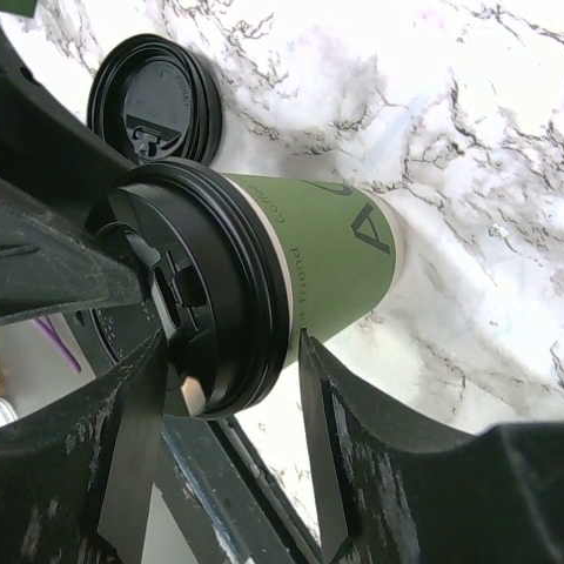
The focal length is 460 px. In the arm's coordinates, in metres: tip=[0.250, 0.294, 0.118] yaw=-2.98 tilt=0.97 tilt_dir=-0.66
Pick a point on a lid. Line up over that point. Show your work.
Lid: at (153, 105)
Where the gripper would land: (233, 345)
Error right in the image ≈ -0.154 m
Error up in the image ≈ 0.098 m
Image right, in the arm's axes = (cos(yaw), sin(yaw)) = (cos(-2.98), sin(-2.98)) = (-0.987, -0.161)
Image up, in the arm's axes = (-sin(yaw), cos(yaw)) = (0.161, -0.987)
Move = error right · image right + error up · image up = -0.154 · (-0.987, -0.161) + 0.098 · (0.161, -0.987) = (0.168, -0.072) m
Target = tip + move = (0.250, 0.294) + (0.168, -0.072) = (0.418, 0.222) m
Distance to move = √(0.168² + (-0.072)²) = 0.183 m
Lined up before the move (within 0.02 m)? 0.183 ≥ 0.02, so no
